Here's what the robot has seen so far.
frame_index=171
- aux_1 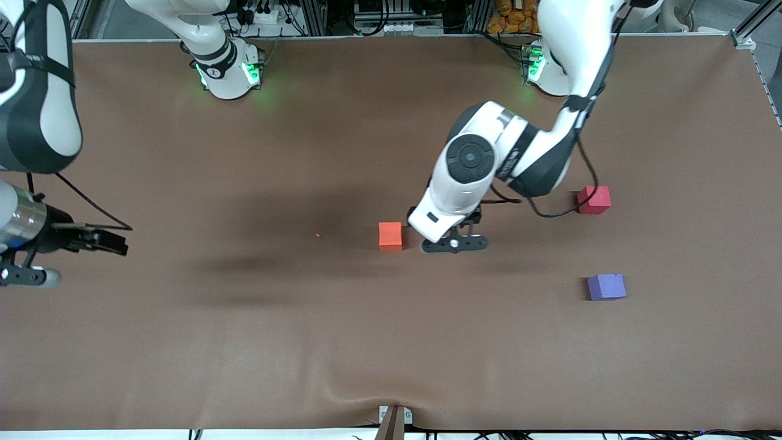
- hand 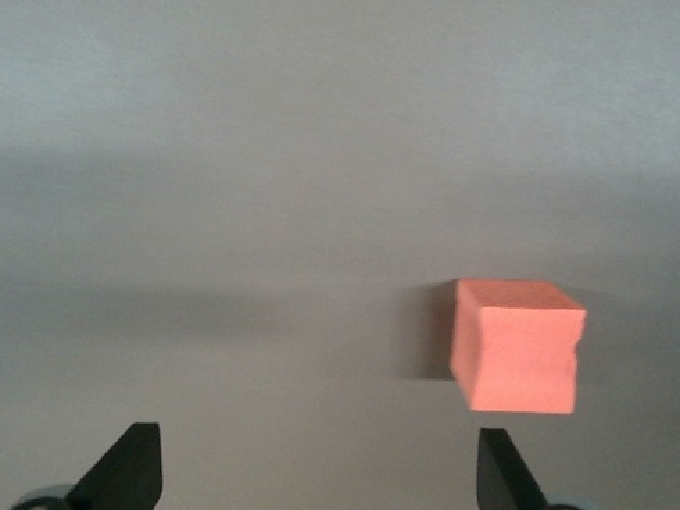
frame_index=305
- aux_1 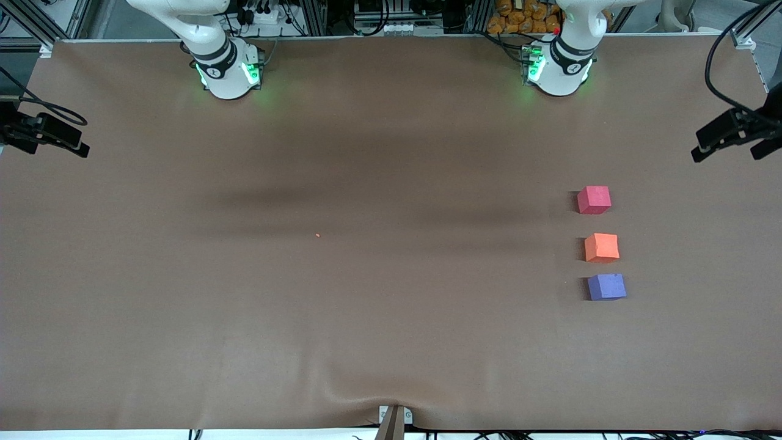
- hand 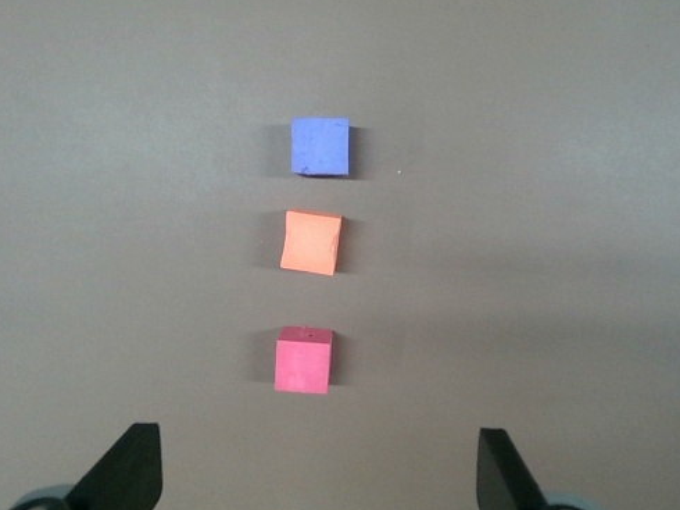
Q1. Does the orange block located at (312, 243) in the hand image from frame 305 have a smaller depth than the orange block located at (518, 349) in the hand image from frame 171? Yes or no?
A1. no

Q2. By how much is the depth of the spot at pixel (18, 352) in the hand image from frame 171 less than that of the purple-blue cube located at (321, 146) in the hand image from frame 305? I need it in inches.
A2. 8.4

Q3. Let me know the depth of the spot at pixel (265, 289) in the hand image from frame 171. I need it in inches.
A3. 13.8

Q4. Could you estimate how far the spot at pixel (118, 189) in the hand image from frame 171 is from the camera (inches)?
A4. 13.3

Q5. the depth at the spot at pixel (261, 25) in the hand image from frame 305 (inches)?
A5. 24.3

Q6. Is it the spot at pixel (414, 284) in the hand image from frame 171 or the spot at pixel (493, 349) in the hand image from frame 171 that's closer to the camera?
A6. spot at pixel (493, 349) in the hand image from frame 171

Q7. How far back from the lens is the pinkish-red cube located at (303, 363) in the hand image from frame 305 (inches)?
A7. 23.9

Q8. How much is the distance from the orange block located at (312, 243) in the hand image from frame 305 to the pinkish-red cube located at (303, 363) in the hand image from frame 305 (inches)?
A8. 5.3

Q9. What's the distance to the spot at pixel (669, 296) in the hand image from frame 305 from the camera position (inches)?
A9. 25.3

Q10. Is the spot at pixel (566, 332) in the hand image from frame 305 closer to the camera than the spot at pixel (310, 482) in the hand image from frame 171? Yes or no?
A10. no

